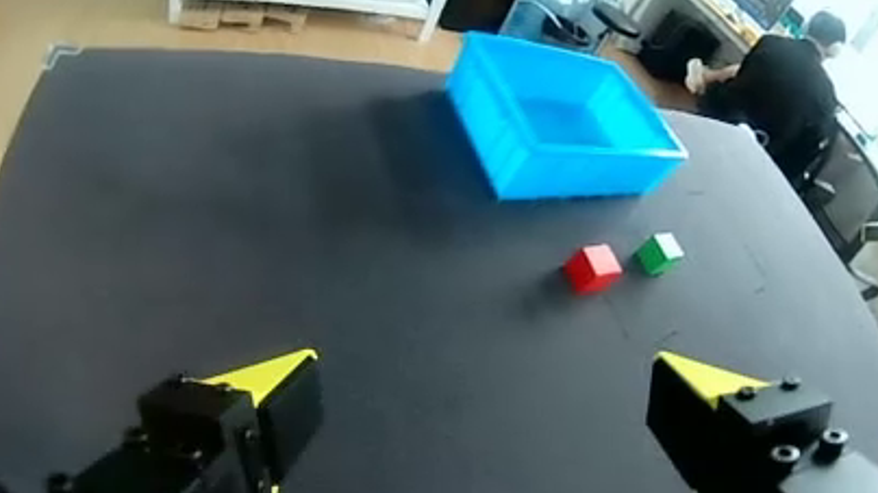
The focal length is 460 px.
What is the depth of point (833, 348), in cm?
49.3
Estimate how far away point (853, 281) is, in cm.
68.4
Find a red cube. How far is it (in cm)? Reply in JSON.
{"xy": [592, 268], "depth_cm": 35.8}
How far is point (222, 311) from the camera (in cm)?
23.9
